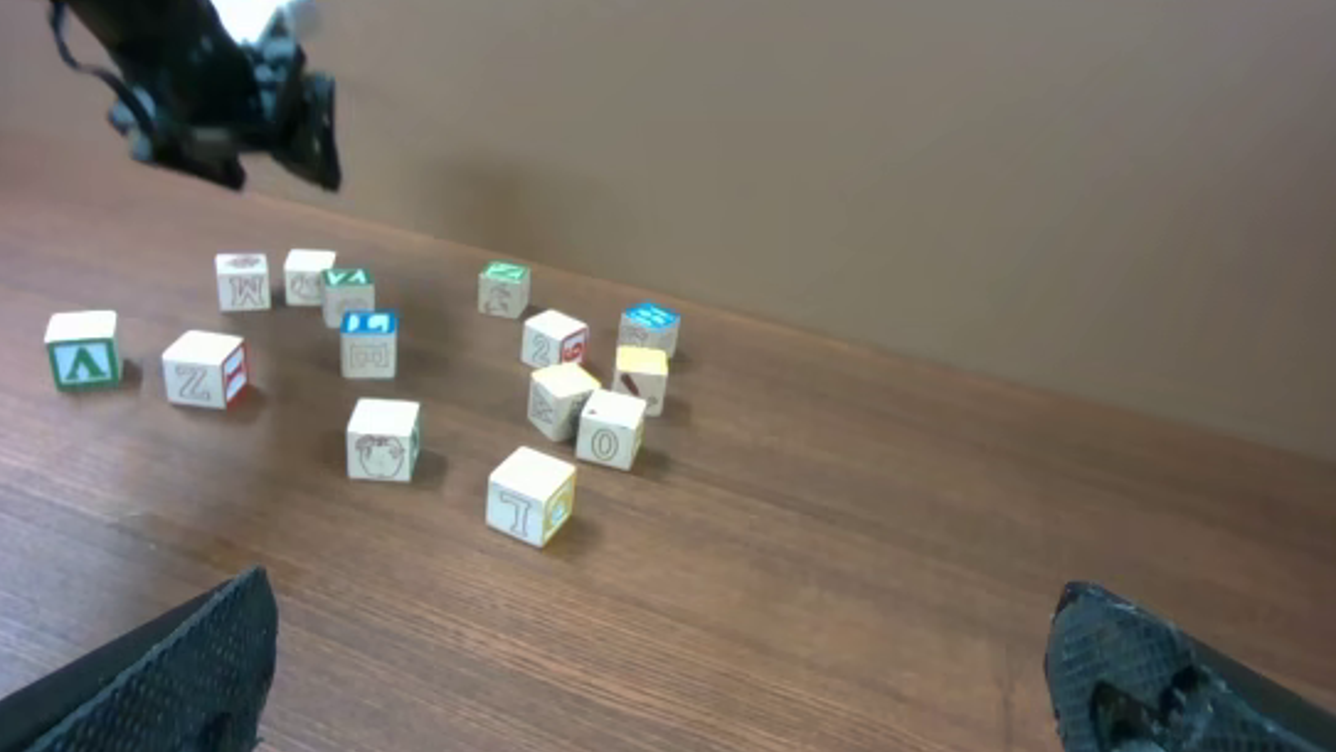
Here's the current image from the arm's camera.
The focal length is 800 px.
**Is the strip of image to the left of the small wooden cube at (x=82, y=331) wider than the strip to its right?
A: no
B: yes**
A

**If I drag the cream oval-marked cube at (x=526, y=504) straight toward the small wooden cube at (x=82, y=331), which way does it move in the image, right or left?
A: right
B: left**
B

